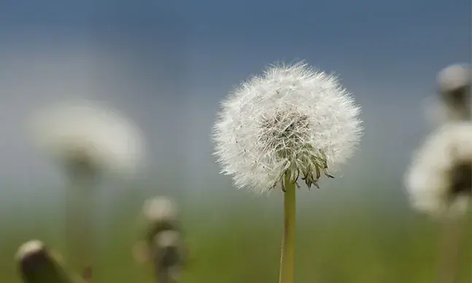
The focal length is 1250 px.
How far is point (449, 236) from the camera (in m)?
0.473
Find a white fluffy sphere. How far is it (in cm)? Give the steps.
Position in the image: (286, 128)
Endpoints: (216, 151), (356, 104)
Apparent span = sqrt((356 - 216)^2 + (151 - 104)^2) = 148 px
Physical span ≈ 4.5 cm
Distance from the camera = focal length * physical span / apparent span = 1250 * 4.5 / 148 = 38.0 cm
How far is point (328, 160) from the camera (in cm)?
36.0
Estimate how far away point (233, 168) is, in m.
0.375
